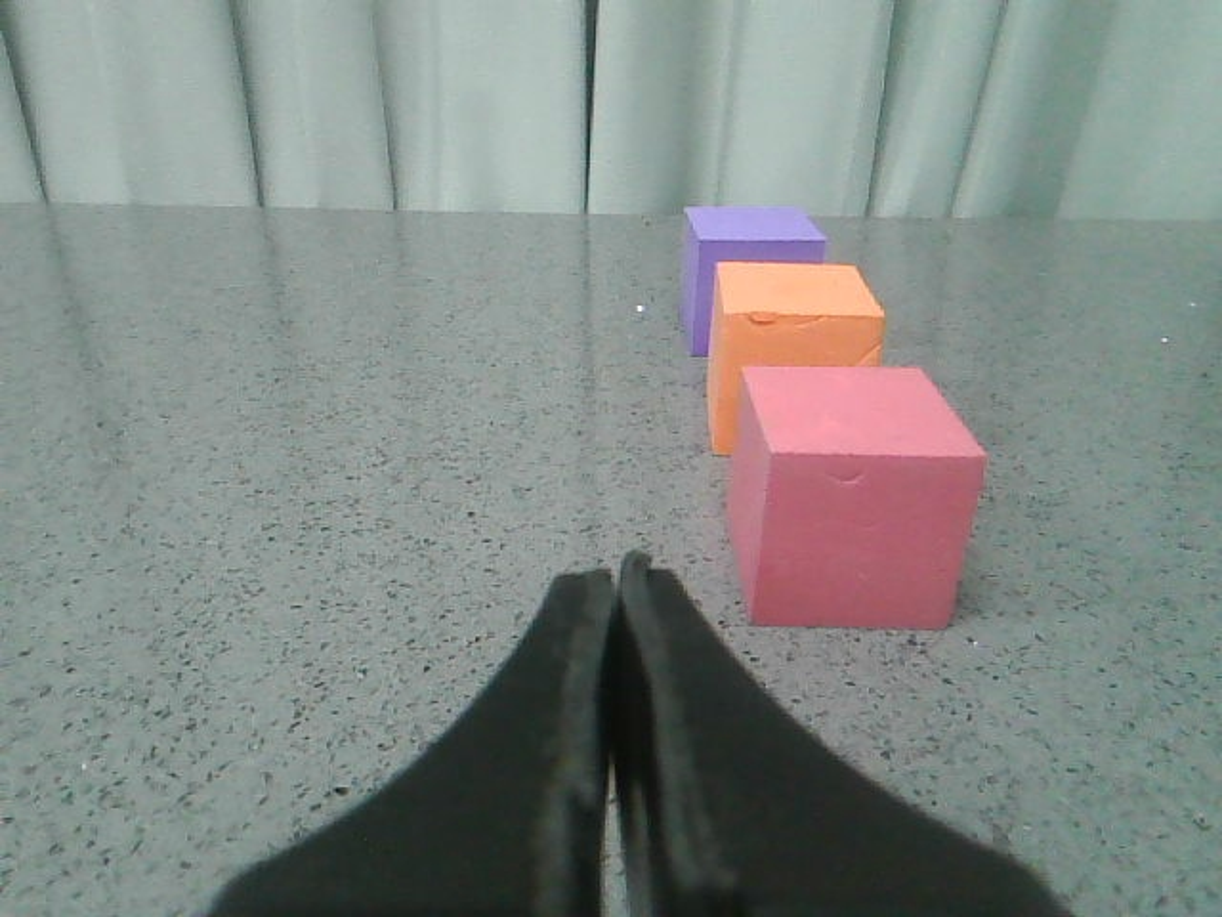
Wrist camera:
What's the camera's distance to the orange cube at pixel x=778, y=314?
Close to 348 mm.
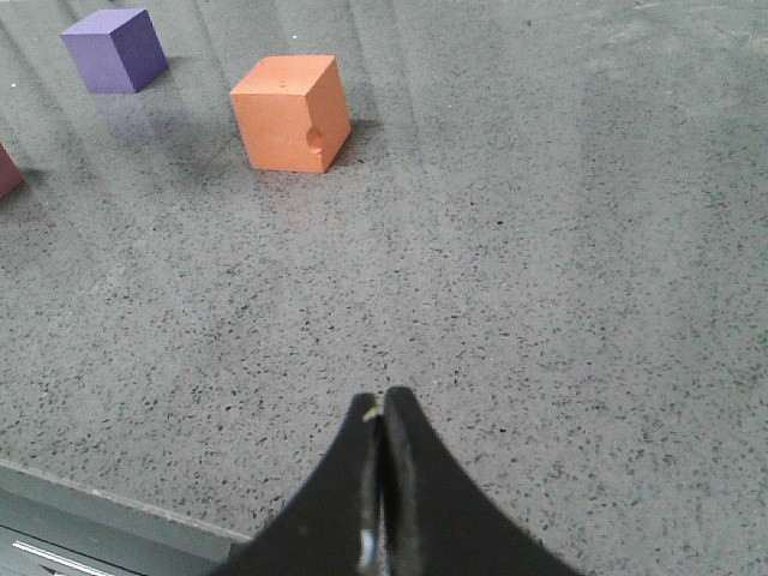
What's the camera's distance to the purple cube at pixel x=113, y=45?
Close to 557 mm.
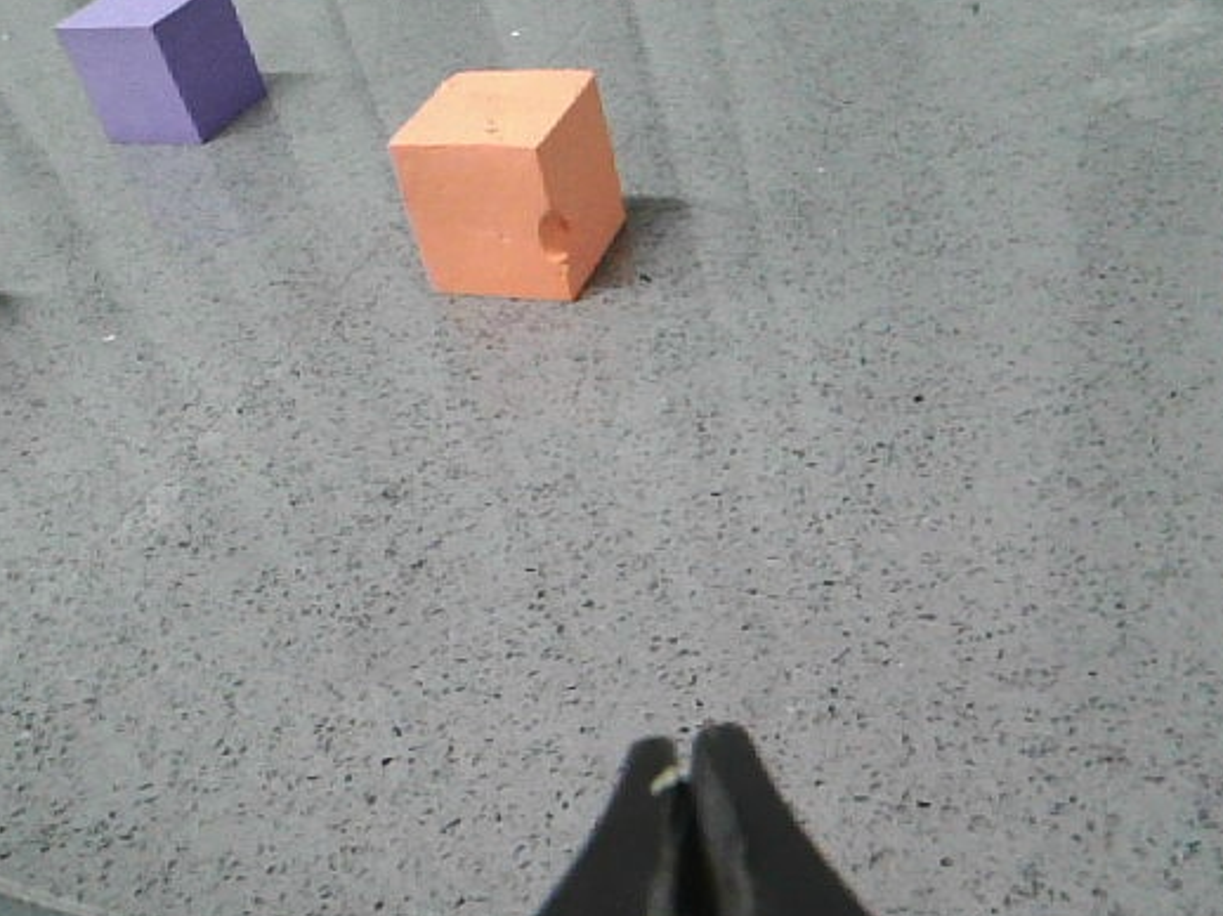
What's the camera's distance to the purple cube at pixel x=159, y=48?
Close to 559 mm.
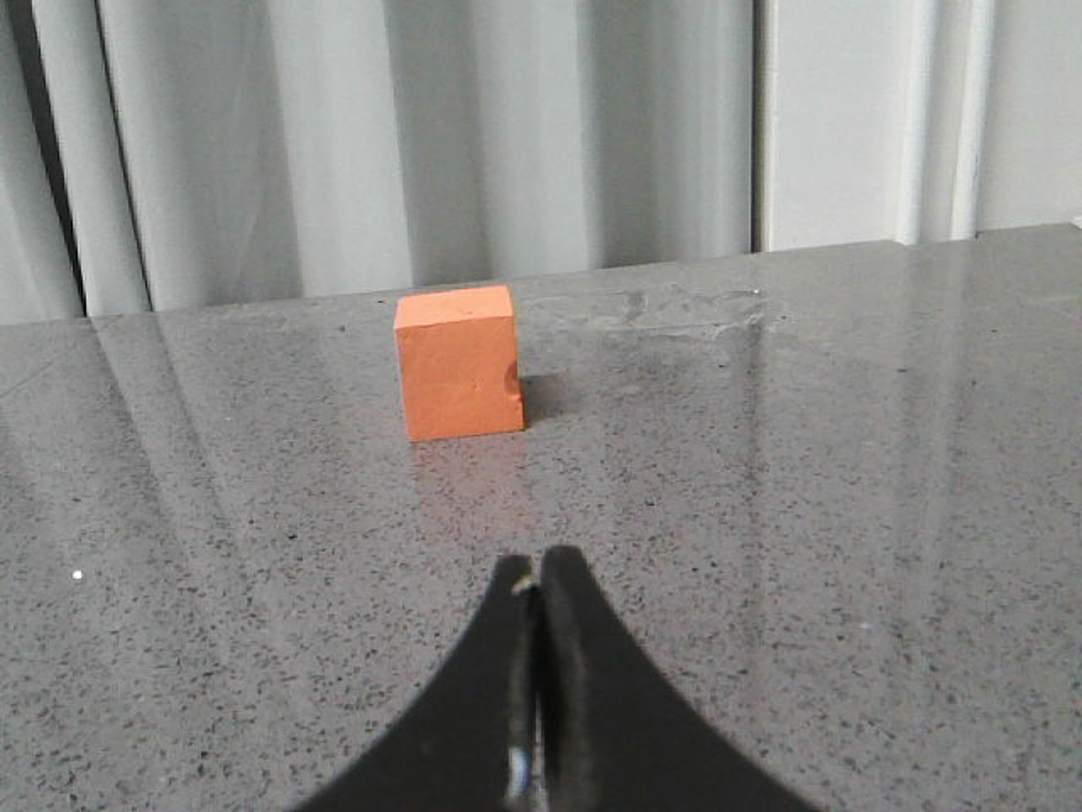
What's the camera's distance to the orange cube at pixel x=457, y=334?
Close to 392 mm.
